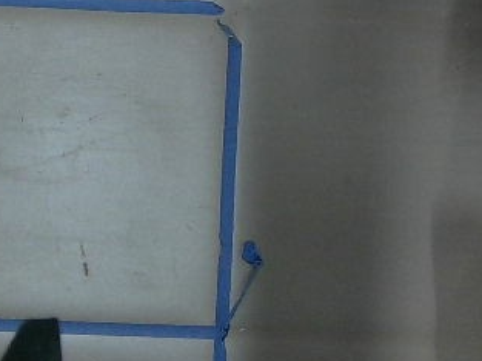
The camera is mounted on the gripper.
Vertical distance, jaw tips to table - 35.6 cm
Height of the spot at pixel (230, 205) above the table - 0.0 cm
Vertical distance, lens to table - 51.1 cm
